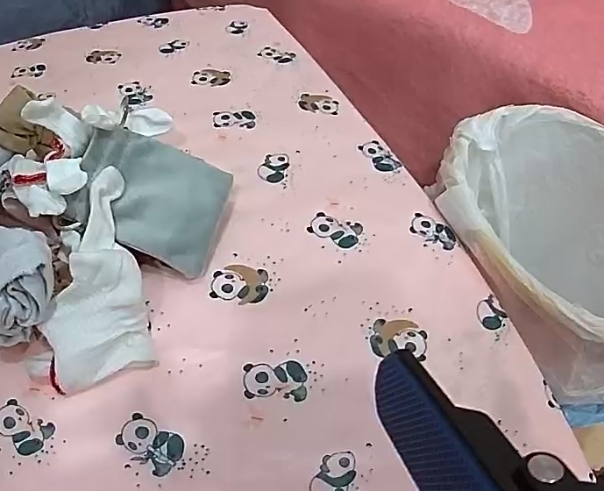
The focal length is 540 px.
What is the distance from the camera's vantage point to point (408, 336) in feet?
1.01

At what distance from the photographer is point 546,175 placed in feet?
1.63

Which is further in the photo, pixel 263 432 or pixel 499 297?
pixel 499 297

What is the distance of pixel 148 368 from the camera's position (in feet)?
0.91

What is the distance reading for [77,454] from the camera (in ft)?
0.79

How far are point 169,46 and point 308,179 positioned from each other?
0.22 meters

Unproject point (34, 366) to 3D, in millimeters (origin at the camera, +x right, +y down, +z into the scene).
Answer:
(-139, 68, 259)

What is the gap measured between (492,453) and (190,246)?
0.25 meters

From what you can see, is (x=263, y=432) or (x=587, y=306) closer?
(x=263, y=432)

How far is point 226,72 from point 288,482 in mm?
356

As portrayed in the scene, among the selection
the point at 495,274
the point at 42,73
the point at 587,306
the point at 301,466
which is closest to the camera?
the point at 301,466

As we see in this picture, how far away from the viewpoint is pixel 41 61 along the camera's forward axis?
461mm

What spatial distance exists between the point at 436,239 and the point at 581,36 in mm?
360

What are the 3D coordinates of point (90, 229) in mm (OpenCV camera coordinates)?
(-116, -8, 282)

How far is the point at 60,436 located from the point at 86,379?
0.03 m

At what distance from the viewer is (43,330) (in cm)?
26.1

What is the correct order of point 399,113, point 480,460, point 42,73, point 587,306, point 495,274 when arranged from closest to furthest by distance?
point 480,460
point 495,274
point 42,73
point 587,306
point 399,113

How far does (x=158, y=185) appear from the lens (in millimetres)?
315

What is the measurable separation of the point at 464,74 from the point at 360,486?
1.369ft

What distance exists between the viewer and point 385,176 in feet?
1.30

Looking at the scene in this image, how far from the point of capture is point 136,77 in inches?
17.81

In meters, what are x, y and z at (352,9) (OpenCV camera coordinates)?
(0.068, -0.258, 0.564)

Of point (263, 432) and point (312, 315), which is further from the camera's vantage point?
point (312, 315)
